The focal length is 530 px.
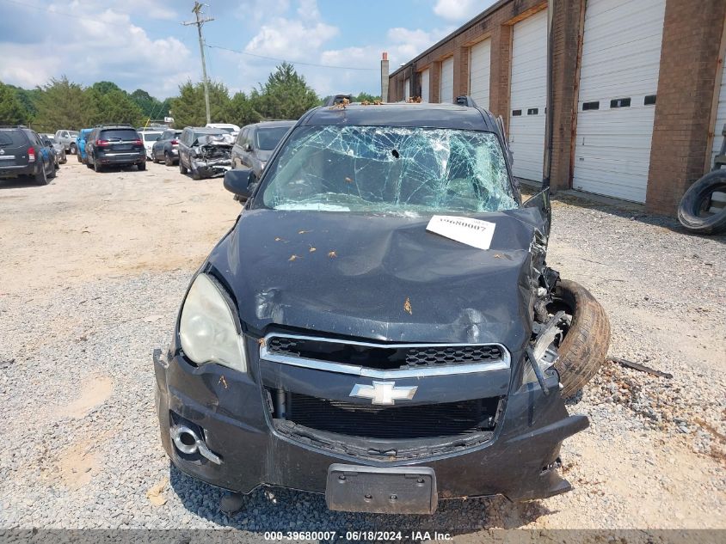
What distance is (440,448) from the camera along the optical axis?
200 cm

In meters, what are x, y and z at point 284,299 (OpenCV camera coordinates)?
(-0.32, 0.11, 2.16)

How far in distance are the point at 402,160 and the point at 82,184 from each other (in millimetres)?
16818

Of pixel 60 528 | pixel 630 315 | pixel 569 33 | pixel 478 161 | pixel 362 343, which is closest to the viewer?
pixel 362 343

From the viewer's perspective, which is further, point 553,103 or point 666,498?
point 553,103

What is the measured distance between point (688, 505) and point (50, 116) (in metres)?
67.9

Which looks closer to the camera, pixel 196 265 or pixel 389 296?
pixel 389 296

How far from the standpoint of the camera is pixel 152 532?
2.36 m

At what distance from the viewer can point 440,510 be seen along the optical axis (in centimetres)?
251

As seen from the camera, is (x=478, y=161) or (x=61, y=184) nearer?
(x=478, y=161)

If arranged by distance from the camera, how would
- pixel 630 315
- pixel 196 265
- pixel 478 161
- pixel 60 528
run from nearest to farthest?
pixel 60 528 → pixel 478 161 → pixel 630 315 → pixel 196 265

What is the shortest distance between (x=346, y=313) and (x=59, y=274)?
6.08m

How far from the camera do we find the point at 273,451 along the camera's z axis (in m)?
2.02

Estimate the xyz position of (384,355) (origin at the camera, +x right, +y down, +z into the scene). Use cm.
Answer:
(8, 32, 203)

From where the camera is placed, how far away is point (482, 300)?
2184 millimetres

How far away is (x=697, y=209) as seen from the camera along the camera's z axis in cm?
837

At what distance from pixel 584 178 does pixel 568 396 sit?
10.8 metres

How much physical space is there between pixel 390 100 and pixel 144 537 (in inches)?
1380

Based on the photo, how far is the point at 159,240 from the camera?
8.83 meters

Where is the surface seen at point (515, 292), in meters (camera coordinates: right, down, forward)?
(0.66, 0.09, 2.28)

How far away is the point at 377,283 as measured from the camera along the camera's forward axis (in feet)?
7.40

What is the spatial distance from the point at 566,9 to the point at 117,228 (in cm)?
1116

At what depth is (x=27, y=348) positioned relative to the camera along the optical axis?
4.37 meters
